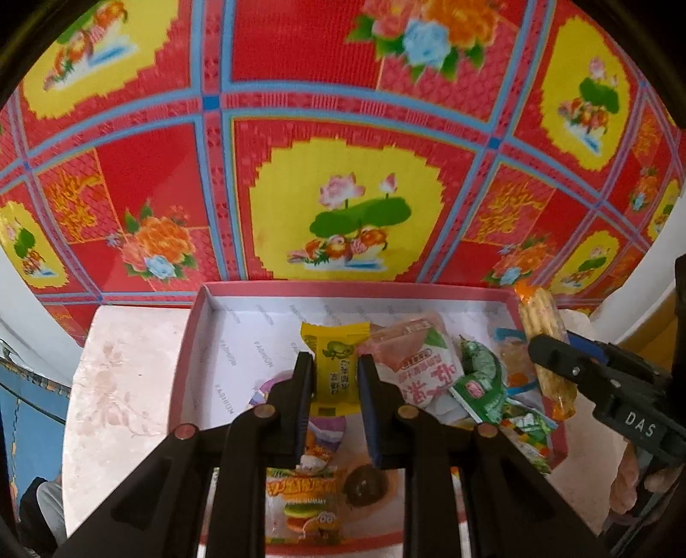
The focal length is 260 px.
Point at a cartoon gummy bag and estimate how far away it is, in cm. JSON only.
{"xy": [305, 502], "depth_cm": 10.5}
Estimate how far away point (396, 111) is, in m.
0.099
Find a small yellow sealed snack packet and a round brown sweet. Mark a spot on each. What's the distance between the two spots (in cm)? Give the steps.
Small yellow sealed snack packet: at (335, 365), depth ≈ 11.6 cm
Round brown sweet: at (365, 485), depth ≈ 12.4 cm
Difference across the image ≈ 8.3 cm
Depth difference = 12.4 − 11.6 = 0.8 cm
Distance = √(difference across the image² + depth difference²) = √(8.3² + 0.8²) = 8.3 cm
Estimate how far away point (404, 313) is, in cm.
21.7
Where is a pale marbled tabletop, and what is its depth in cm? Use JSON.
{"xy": [120, 386], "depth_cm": 14.0}
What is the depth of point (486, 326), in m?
0.222
